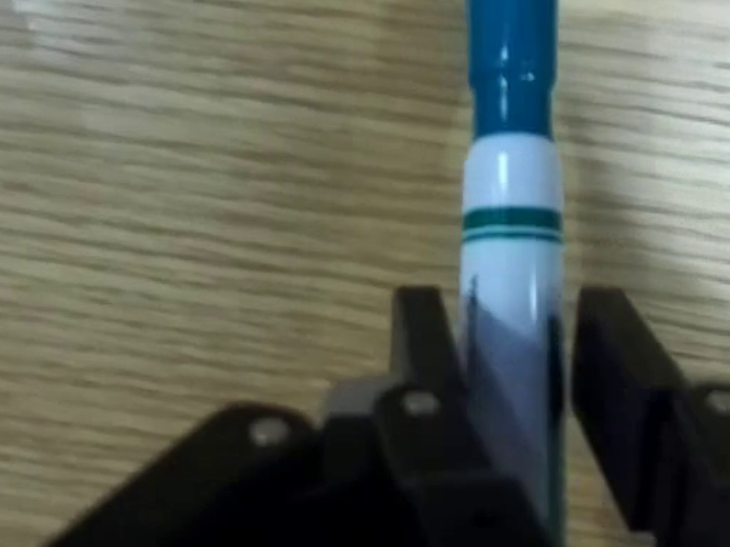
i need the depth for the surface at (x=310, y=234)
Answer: Around 9.2 inches
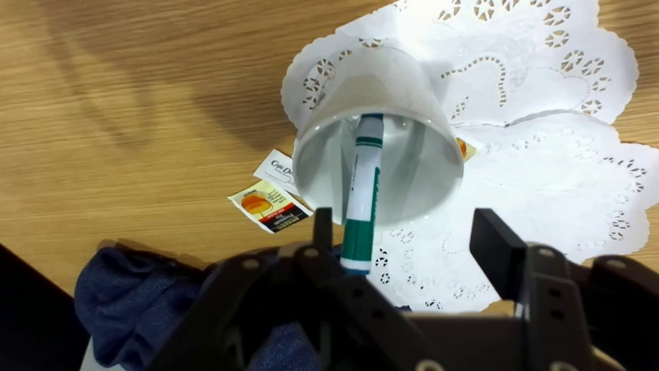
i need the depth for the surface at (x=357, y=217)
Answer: Around 9.1 inches
